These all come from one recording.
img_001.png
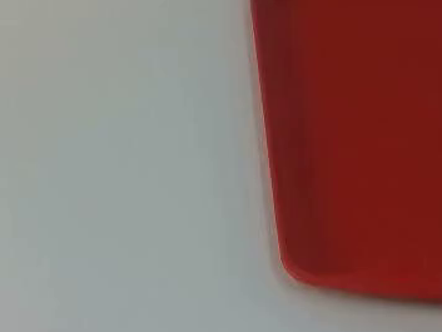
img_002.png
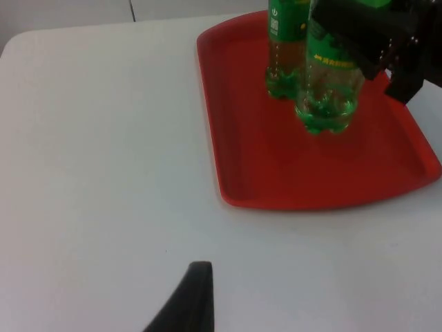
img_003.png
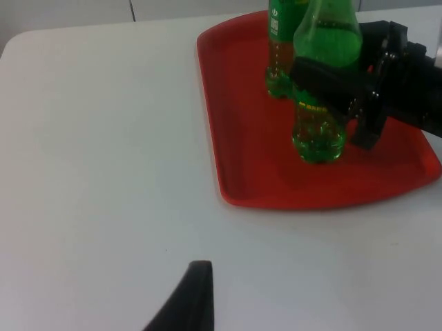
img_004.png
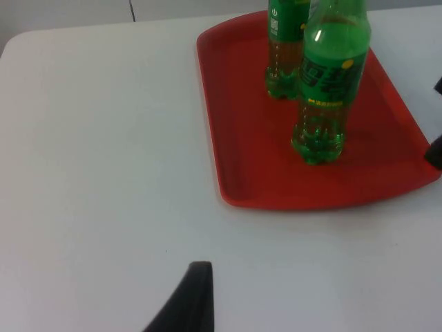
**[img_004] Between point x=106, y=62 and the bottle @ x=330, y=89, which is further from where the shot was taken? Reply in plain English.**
Measured from the camera, the farther of the bottle @ x=330, y=89 and point x=106, y=62 is point x=106, y=62.

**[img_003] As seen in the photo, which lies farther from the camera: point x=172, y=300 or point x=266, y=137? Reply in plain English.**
Checking point x=172, y=300 against point x=266, y=137, the farther from the camera turns out to be point x=266, y=137.

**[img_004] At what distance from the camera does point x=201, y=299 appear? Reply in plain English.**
Point x=201, y=299 lies at roughly 9.3 cm from the camera.

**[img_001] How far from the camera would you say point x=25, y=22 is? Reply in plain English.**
Seen from the camera, point x=25, y=22 lies at a depth of 68.1 cm.

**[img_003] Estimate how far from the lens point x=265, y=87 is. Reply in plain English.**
In camera coordinates, point x=265, y=87 has a depth of 60.4 cm.

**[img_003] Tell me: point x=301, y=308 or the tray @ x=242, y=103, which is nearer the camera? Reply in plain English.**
The nearer to the camera, of point x=301, y=308 and the tray @ x=242, y=103, is point x=301, y=308.

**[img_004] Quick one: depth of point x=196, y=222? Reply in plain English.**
Point x=196, y=222 sits 46.5 cm from the camera.

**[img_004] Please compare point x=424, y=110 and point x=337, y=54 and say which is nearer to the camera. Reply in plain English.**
Of point x=337, y=54 and point x=424, y=110, the one nearer the lens is point x=337, y=54.

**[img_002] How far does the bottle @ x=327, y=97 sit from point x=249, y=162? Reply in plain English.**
The actual distance between point x=249, y=162 and the bottle @ x=327, y=97 is close to 13.2 cm.

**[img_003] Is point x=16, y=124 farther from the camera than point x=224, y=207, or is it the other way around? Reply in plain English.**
Given point x=16, y=124 and point x=224, y=207, the farther one from the lens is point x=16, y=124.

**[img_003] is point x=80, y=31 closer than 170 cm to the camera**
Yes

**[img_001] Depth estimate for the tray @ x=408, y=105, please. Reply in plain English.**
Along the camera's viewing axis, the tray @ x=408, y=105 is 58.4 cm out.

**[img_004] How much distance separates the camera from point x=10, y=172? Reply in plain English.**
In camera coordinates, point x=10, y=172 has a depth of 52.0 cm.

